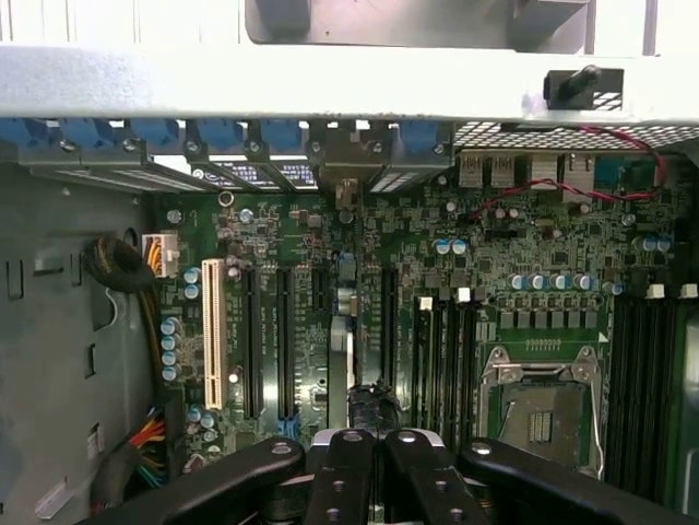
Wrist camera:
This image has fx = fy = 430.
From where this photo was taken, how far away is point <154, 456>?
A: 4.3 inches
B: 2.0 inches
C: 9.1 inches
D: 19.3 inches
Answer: C: 9.1 inches
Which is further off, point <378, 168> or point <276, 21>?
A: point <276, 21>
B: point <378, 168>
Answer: A: point <276, 21>
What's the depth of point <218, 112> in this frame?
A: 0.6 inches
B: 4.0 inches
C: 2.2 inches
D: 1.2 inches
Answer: B: 4.0 inches
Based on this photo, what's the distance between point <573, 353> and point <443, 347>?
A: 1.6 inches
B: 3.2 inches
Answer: B: 3.2 inches
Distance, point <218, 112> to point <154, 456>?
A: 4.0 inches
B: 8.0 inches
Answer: B: 8.0 inches
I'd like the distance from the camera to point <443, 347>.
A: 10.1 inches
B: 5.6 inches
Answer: A: 10.1 inches
